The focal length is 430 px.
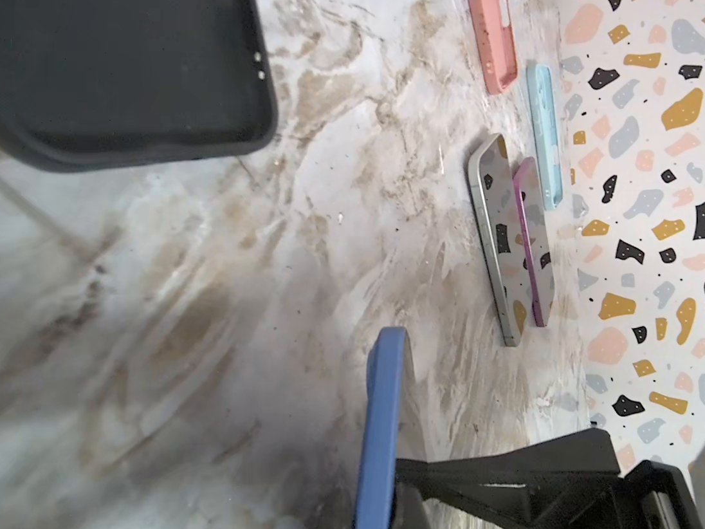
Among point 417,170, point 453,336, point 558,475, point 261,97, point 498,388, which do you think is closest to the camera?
point 261,97

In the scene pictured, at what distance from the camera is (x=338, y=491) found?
0.529ft

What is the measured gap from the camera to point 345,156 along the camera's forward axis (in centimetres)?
18.0

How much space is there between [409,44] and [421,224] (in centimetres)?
9.2

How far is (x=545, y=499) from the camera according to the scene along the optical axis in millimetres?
181

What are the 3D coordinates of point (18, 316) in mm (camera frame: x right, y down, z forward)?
(-65, 10, 89)

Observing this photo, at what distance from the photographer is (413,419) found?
0.684 feet

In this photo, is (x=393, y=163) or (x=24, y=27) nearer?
(x=24, y=27)

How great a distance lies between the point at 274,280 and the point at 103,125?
6.2 cm

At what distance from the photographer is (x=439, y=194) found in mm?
252

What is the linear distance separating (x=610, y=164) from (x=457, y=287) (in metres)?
0.570

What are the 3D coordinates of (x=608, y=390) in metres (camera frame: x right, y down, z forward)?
(0.420, 0.193, 0.684)

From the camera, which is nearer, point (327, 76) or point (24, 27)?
point (24, 27)

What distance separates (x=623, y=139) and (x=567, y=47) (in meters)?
0.176

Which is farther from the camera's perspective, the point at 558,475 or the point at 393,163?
the point at 393,163

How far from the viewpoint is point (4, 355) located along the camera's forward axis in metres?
0.087

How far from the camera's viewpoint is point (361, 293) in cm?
18.2

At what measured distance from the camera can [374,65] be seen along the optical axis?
0.669ft

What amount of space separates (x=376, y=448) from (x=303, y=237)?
0.083 m

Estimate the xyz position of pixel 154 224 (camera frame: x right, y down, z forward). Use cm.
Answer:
(-5.0, -0.9, 11.3)

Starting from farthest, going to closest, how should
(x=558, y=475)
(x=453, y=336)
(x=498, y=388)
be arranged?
(x=498, y=388) > (x=453, y=336) > (x=558, y=475)

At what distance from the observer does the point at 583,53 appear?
2.300ft

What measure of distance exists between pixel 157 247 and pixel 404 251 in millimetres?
125
